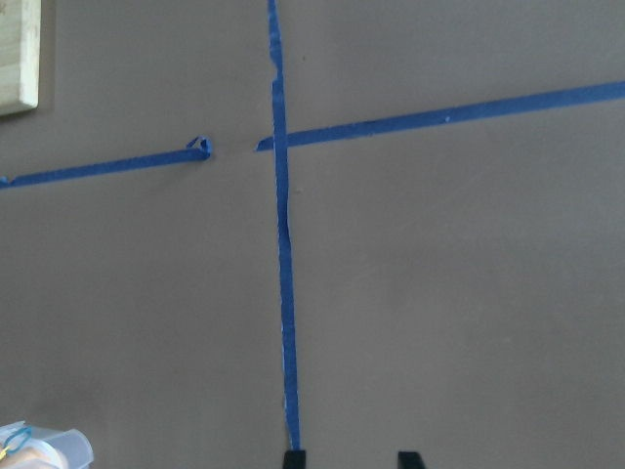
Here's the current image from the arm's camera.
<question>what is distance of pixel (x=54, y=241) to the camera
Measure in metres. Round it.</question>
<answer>0.38 m</answer>
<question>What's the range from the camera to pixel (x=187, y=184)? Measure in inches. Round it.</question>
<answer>13 in</answer>
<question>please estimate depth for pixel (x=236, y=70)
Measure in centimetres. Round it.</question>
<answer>33 cm</answer>
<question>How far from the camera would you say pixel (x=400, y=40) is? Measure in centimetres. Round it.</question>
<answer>30 cm</answer>
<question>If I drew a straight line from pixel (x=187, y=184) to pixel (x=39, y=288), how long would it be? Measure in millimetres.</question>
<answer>165 mm</answer>
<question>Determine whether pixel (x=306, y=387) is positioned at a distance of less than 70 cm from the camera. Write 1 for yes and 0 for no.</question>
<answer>1</answer>
